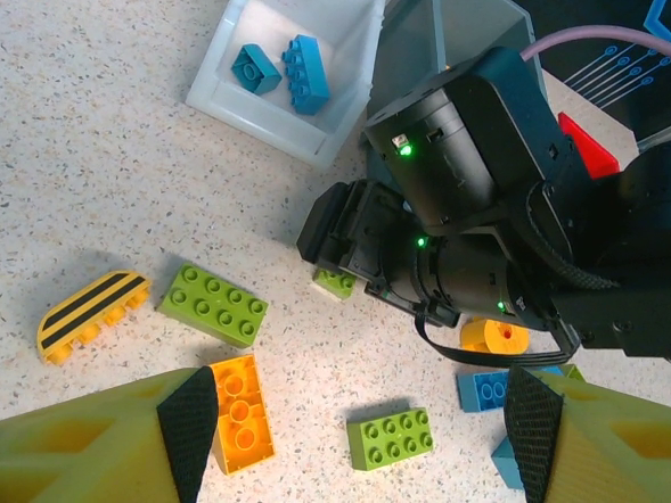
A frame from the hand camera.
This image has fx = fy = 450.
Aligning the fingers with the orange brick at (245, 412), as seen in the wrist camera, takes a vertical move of 15.2 centimetres down.
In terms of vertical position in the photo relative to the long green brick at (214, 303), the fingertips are further down.
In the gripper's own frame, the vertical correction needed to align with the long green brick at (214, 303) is 10.0 centimetres down.
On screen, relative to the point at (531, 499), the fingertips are higher.
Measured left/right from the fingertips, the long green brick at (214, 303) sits 9.5 centimetres left.
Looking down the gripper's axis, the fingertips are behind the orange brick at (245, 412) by 12.2 centimetres.
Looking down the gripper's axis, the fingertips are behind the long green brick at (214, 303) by 16.4 centimetres.
